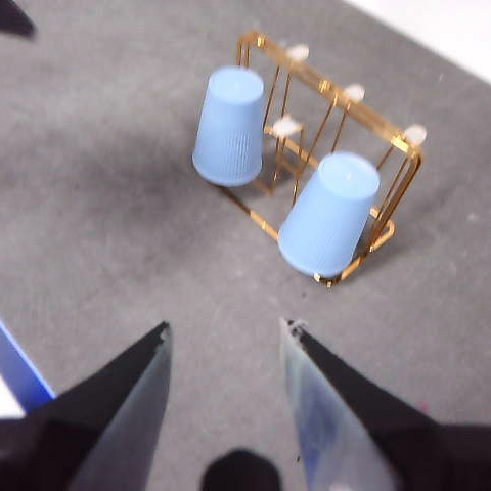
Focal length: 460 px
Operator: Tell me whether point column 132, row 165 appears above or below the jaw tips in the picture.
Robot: above
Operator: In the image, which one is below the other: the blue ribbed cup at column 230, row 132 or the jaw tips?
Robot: the jaw tips
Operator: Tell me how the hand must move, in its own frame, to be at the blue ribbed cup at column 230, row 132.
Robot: 0.2 in left, then 0.3 in up, then 14.9 in forward
